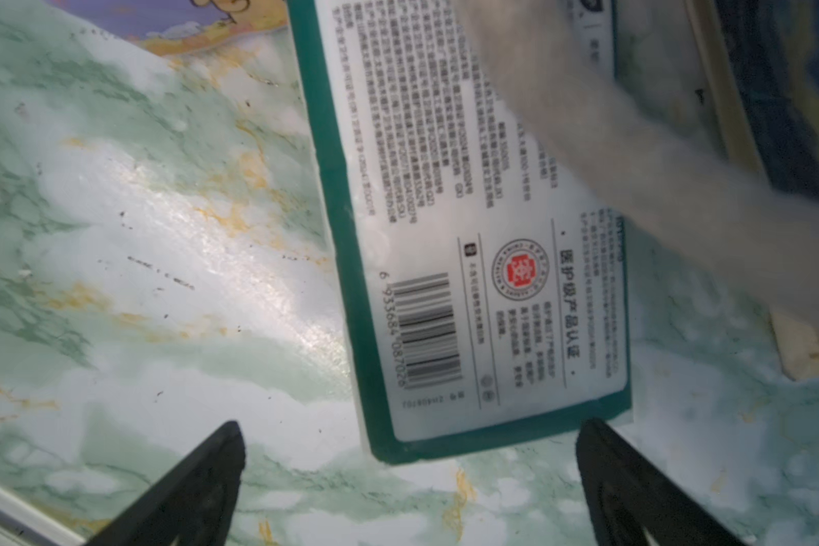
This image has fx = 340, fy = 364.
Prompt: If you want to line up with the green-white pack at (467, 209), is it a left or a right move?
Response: right

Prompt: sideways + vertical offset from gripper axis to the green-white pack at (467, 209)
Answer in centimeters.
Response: right 1.7 centimeters / up 5.4 centimeters

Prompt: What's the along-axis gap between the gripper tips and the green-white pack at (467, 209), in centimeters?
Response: roughly 2.5 centimeters

